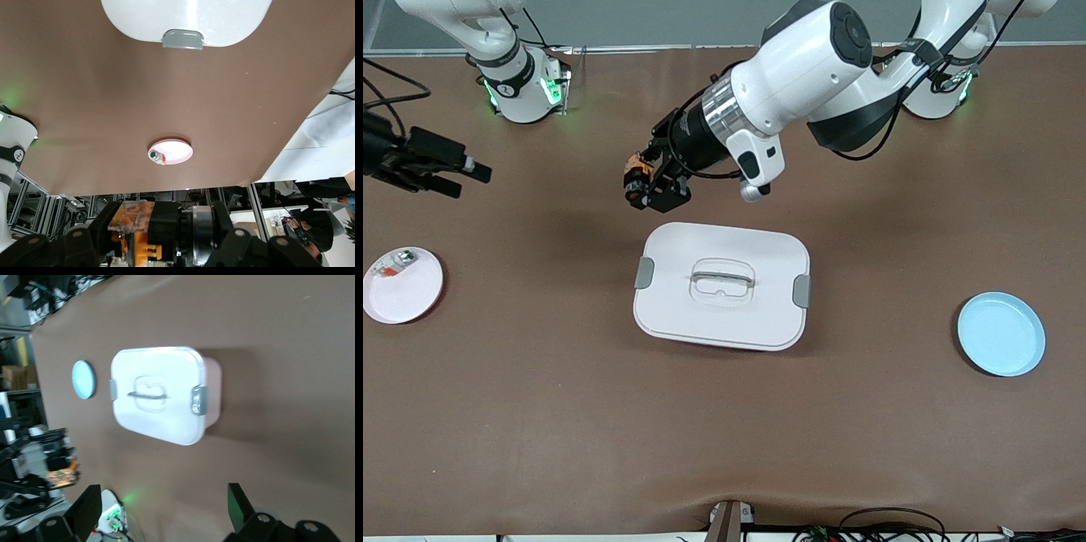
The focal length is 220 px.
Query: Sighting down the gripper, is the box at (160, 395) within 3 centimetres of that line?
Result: no
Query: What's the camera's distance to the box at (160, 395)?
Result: 55.3 centimetres
